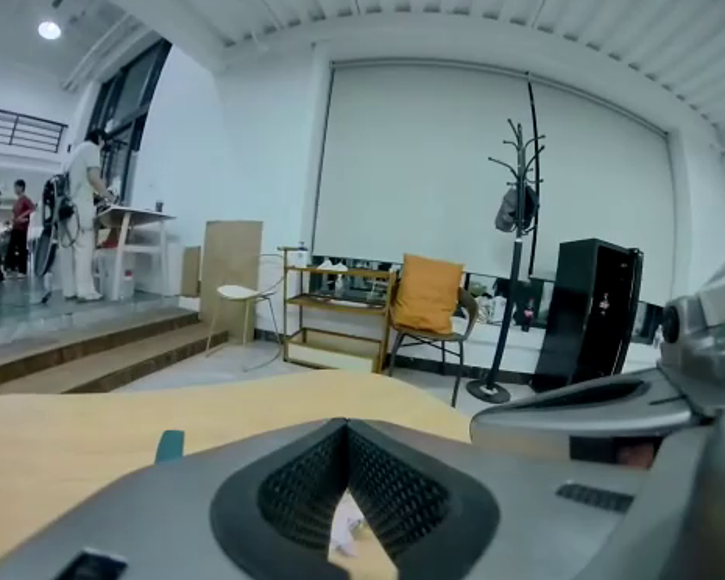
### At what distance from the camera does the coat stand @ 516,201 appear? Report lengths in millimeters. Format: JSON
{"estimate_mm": 1278}

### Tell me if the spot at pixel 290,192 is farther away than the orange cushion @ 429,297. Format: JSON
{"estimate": true}

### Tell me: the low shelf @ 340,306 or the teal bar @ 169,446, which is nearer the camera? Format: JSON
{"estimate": "teal bar"}

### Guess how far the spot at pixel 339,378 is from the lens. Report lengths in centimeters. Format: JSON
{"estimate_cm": 50.9}

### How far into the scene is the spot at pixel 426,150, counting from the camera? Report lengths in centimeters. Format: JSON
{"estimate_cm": 170.7}

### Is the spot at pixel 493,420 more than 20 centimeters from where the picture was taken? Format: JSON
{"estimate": false}

